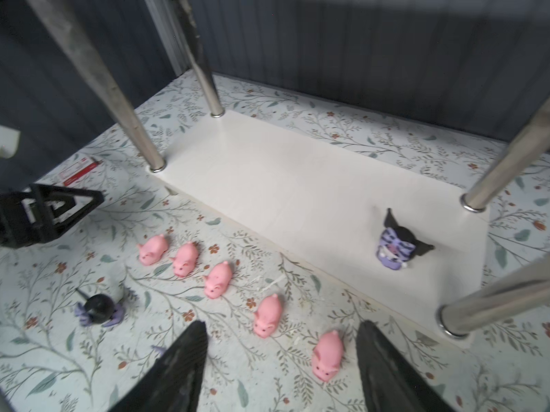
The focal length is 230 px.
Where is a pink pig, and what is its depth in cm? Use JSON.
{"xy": [327, 352], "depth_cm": 26.4}
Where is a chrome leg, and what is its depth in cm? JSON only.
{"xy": [52, 16], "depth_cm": 22.9}
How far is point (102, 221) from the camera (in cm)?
42.9
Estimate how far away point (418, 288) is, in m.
0.256
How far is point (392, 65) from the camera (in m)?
0.485
